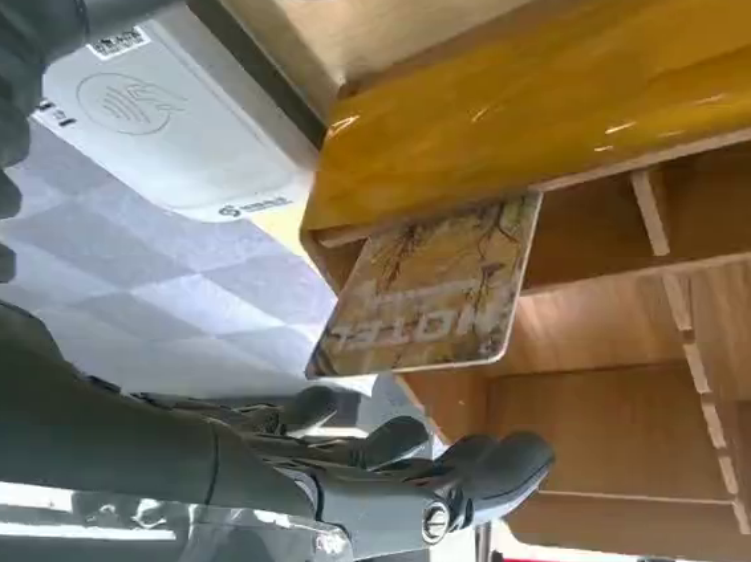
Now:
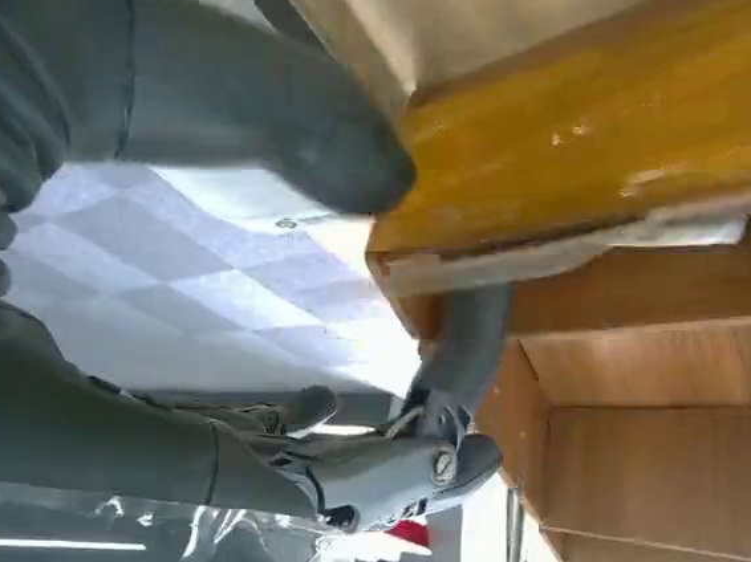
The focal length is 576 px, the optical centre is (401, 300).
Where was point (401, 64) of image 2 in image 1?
[331, 63]
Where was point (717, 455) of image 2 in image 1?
[633, 409]
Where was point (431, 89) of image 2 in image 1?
[359, 82]
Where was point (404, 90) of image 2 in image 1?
[333, 84]
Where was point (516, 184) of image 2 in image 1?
[431, 163]
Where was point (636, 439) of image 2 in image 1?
[564, 401]
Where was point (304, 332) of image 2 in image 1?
[268, 335]
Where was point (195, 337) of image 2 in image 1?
[158, 345]
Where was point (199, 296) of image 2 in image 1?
[161, 302]
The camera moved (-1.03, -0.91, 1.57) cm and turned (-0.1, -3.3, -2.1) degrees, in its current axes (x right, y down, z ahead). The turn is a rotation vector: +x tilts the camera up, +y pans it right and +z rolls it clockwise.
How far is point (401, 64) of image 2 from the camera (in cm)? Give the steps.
Same point in image 1: (331, 63)
Lens distortion: small
Without the rotation = (331, 63) rotated by (0.1, 3.3, 2.1) degrees = (373, 61)
Parallax in x = 373 - 401 = -28 px
Pixels from centre = 373 - 401 = -28 px
Depth = (focal length * move right - pixels from centre * move ahead) / parallax = (576 * (-1.03) - (-28) * 1.57) / (-28) = (-593.28 - (-43.96)) / (-28) = -549.32 / (-28) = 19.6 cm
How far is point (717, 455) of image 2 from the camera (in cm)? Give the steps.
Same point in image 1: (633, 409)
Lens distortion: small
Without the rotation = (633, 409) rotated by (0.1, 3.3, 2.1) degrees = (668, 420)
Parallax in x = 668 - 717 = -49 px
Pixels from centre = 668 - 401 = 267 px
Depth = (focal length * move right - pixels from centre * move ahead) / parallax = (576 * (-1.03) - 267 * 1.57) / (-49) = (-593.28 - 419.19) / (-49) = -1012.47 / (-49) = 20.7 cm
